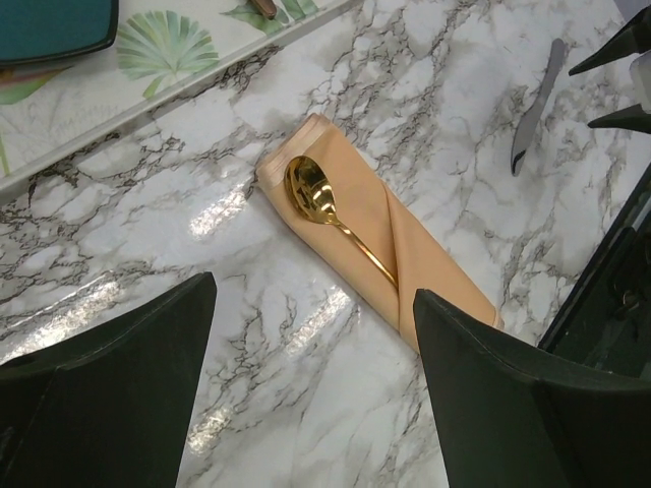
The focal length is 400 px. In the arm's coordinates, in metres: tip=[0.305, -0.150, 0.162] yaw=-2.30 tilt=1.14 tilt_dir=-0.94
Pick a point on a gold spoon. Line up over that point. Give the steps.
Gold spoon: pixel (308, 187)
Going straight down, the gripper lands at: (232, 317)
Offset right in the picture ≈ 0.045 m
Offset up in the picture ≈ 0.092 m
Picture right, in the arm's axes = (cos(yaw), sin(yaw)) = (cos(-2.30), sin(-2.30)) = (-0.666, -0.746)
Picture up, in the arm's axes = (-sin(yaw), cos(yaw)) = (0.746, -0.666)
Move = offset right · picture right + offset up · picture up = 0.045 · (-0.666, -0.746) + 0.092 · (0.746, -0.666) = (0.039, -0.095) m
New position = tip + move = (0.305, -0.150) + (0.039, -0.095) = (0.344, -0.245) m
Distance to move = √(0.039² + (-0.095)²) = 0.103 m
Lined up before moving (within 0.02 m)? 0.103 ≥ 0.02, so no
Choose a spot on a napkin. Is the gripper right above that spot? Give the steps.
Napkin: pixel (369, 208)
Going straight down, the gripper lands at: (232, 317)
Offset right in the picture ≈ 0.103 m
Offset up in the picture ≈ 0.088 m
Picture right, in the arm's axes = (cos(yaw), sin(yaw)) = (cos(-2.30), sin(-2.30)) = (-0.666, -0.746)
Picture up, in the arm's axes = (-sin(yaw), cos(yaw)) = (0.746, -0.666)
Move = offset right · picture right + offset up · picture up = 0.103 · (-0.666, -0.746) + 0.088 · (0.746, -0.666) = (-0.003, -0.135) m
New position = tip + move = (0.305, -0.150) + (-0.003, -0.135) = (0.302, -0.285) m
Distance to move = √((-0.003)² + (-0.135)²) = 0.135 m
Lined up (within 0.02 m)? 0.135 ≥ 0.02, so no
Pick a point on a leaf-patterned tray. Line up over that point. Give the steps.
Leaf-patterned tray: pixel (173, 46)
Going straight down, the gripper lands at: (232, 317)
Offset right in the picture ≈ -0.056 m
Offset up in the picture ≈ 0.189 m
Picture right, in the arm's axes = (cos(yaw), sin(yaw)) = (cos(-2.30), sin(-2.30)) = (-0.666, -0.746)
Picture up, in the arm's axes = (-sin(yaw), cos(yaw)) = (0.746, -0.666)
Move = offset right · picture right + offset up · picture up = -0.056 · (-0.666, -0.746) + 0.189 · (0.746, -0.666) = (0.178, -0.084) m
New position = tip + move = (0.305, -0.150) + (0.178, -0.084) = (0.483, -0.234) m
Distance to move = √(0.178² + (-0.084)²) = 0.197 m
Lined up before moving (within 0.02 m)? 0.197 ≥ 0.02, so no
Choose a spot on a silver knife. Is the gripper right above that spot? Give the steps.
Silver knife: pixel (525, 131)
Going straight down, the gripper lands at: (232, 317)
Offset right in the picture ≈ 0.320 m
Offset up in the picture ≈ 0.216 m
Picture right, in the arm's axes = (cos(yaw), sin(yaw)) = (cos(-2.30), sin(-2.30)) = (-0.666, -0.746)
Picture up, in the arm's axes = (-sin(yaw), cos(yaw)) = (0.746, -0.666)
Move = offset right · picture right + offset up · picture up = 0.320 · (-0.666, -0.746) + 0.216 · (0.746, -0.666) = (-0.052, -0.383) m
New position = tip + move = (0.305, -0.150) + (-0.052, -0.383) = (0.253, -0.533) m
Distance to move = √((-0.052)² + (-0.383)²) = 0.387 m
Lined up (within 0.02 m)? 0.387 ≥ 0.02, so no
